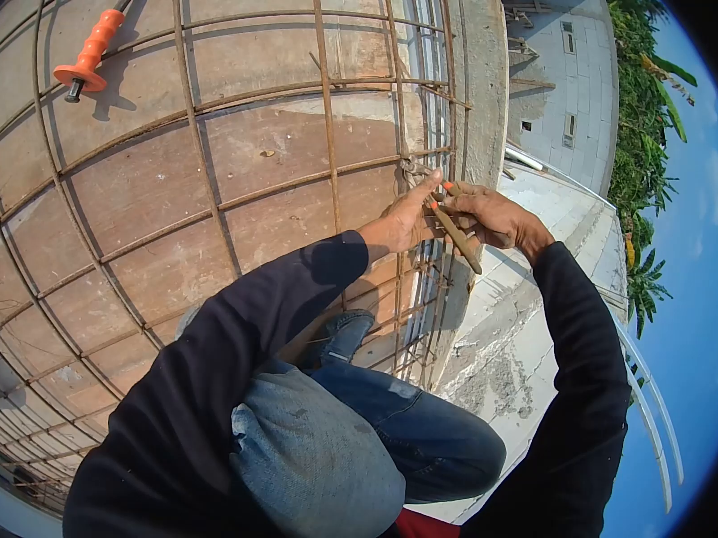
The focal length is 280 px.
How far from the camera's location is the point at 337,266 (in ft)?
1.066

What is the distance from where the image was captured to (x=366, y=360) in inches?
29.42

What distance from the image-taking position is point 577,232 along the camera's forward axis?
6.951 ft

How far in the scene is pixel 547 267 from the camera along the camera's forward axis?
0.899ft

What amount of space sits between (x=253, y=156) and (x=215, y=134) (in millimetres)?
62

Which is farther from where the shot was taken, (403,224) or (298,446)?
(403,224)

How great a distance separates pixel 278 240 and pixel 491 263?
156.4 cm

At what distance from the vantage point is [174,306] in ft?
1.156

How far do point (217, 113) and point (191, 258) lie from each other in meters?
0.205

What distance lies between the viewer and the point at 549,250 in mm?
270

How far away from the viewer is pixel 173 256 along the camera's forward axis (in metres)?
0.321

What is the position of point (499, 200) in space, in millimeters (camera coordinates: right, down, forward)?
(179, -86, 310)

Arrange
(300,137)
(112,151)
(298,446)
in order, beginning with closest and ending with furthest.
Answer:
(298,446), (112,151), (300,137)

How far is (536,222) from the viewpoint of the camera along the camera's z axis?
0.282 metres

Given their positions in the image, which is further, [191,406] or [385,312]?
[385,312]

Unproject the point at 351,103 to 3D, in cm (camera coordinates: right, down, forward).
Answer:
(-0.6, -25.6, 37.3)

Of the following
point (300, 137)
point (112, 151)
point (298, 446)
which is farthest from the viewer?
point (300, 137)

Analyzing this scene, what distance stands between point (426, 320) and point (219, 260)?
2.141 ft

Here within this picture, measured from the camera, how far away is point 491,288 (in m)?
1.450

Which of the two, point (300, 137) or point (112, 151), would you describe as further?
point (300, 137)

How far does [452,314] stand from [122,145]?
2.581 feet

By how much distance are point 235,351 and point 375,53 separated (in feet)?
1.515

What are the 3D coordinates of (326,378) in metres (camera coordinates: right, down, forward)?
(-0.058, 0.205, 0.490)
